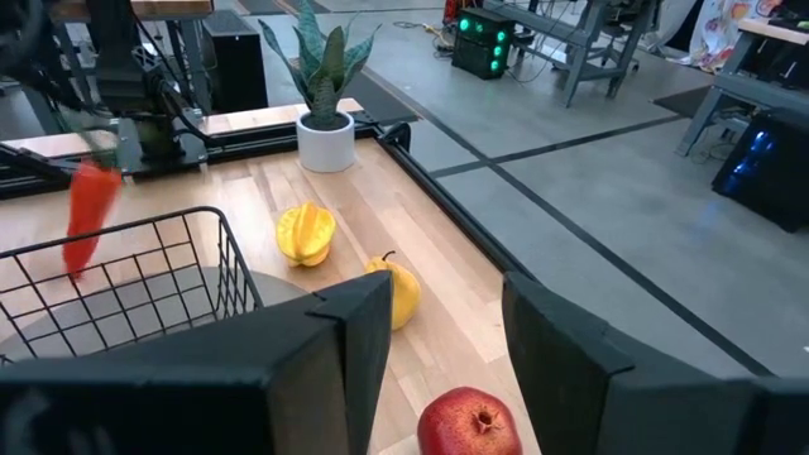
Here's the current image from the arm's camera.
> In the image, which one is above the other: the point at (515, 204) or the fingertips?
the point at (515, 204)
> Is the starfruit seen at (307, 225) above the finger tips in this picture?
yes
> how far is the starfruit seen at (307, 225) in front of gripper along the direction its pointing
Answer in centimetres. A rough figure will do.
37cm
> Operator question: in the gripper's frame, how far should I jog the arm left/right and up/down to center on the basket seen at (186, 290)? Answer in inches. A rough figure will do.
10in to the left, then 6in down
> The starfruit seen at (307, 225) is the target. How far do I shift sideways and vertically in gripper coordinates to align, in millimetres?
131mm to the left, then 122mm down
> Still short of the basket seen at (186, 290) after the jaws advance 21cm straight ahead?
yes
